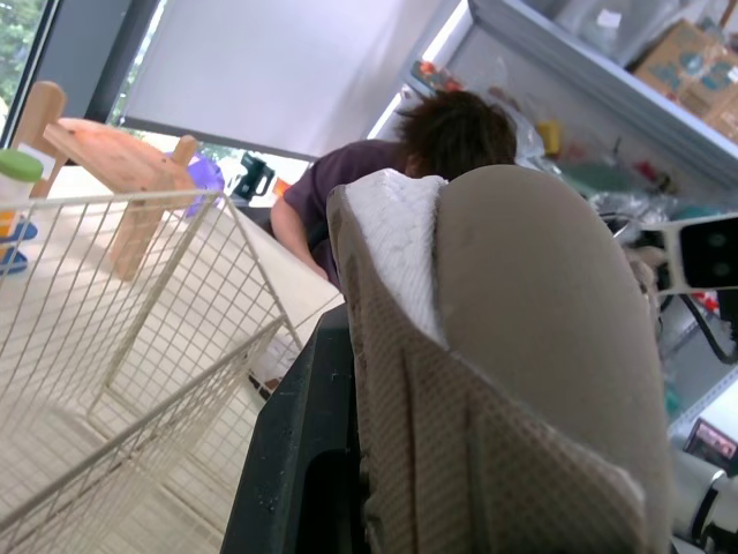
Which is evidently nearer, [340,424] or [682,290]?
[340,424]

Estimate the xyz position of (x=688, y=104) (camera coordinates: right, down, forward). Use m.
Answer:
(0.914, -0.496, 1.300)

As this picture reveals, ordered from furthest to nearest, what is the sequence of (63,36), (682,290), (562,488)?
(63,36) > (682,290) > (562,488)

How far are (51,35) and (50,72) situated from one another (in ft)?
0.207

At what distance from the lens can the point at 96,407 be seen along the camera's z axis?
0.341 metres

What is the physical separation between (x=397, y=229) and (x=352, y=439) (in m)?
0.030

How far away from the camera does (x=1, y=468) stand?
0.273m

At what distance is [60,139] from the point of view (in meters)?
0.452

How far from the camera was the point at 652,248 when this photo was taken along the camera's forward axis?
268 millimetres

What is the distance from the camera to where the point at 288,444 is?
62mm

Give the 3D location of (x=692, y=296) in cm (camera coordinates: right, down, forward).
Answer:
(21.1, 1.3, 29.8)

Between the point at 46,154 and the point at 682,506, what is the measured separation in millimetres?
677

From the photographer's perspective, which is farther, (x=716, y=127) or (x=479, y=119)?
(x=716, y=127)

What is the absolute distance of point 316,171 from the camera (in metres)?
0.998

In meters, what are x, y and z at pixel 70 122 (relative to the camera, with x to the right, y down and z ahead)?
(-0.329, -0.168, 0.491)

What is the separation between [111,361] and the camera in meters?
0.339

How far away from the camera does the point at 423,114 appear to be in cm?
88.6

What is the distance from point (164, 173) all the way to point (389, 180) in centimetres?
47.6

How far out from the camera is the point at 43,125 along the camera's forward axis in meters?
0.465

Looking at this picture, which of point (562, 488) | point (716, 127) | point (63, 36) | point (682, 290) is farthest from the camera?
point (716, 127)

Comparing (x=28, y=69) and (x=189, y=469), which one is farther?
(x=28, y=69)

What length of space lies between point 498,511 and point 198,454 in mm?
362
